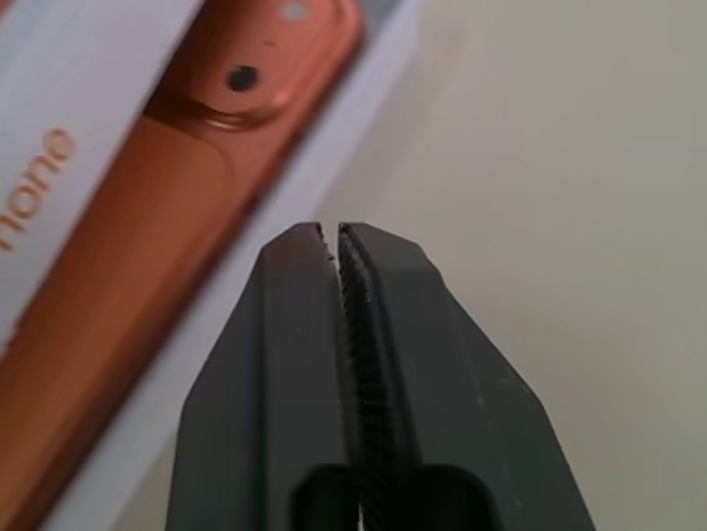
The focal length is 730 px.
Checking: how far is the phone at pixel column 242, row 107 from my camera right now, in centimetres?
15.2 centimetres
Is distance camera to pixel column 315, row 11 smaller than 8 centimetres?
nope
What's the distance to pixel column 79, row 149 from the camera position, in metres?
0.121 metres
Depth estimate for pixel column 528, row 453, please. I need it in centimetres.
6.5 centimetres
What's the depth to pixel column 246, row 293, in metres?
0.077 metres
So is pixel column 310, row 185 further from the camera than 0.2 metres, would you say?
nope
